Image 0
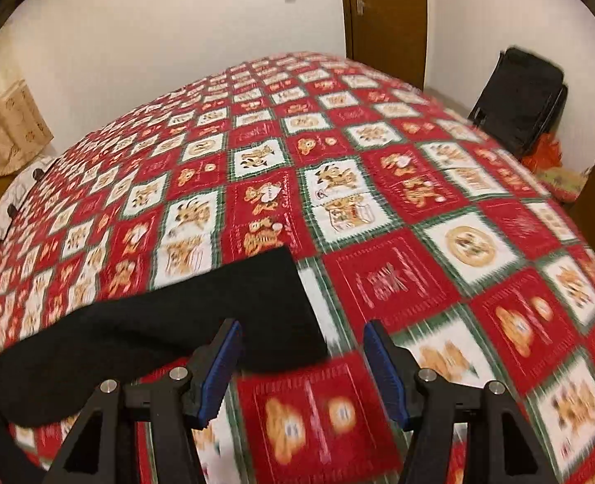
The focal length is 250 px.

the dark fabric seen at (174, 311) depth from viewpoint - 0.21m
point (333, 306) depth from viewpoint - 0.20m
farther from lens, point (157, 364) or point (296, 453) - point (157, 364)
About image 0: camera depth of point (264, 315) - 0.20m
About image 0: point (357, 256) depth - 0.23m
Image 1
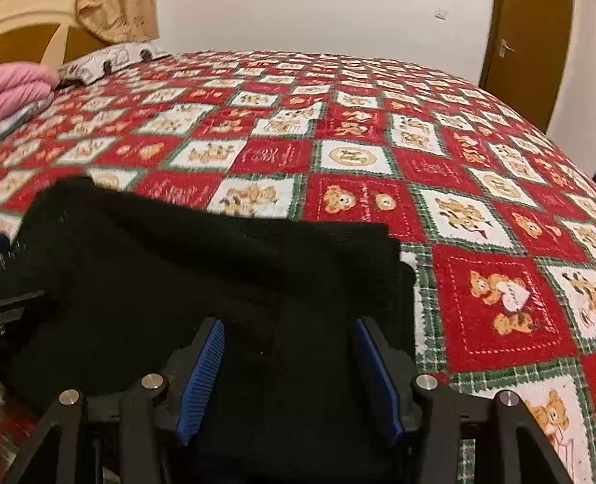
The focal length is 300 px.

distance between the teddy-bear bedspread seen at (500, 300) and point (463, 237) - 0.06m
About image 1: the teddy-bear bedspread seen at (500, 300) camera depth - 0.15m
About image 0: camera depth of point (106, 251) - 0.30m
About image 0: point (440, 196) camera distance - 0.26m
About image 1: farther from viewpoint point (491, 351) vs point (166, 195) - point (166, 195)
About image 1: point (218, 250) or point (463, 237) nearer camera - point (218, 250)
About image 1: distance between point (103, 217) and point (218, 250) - 0.08m
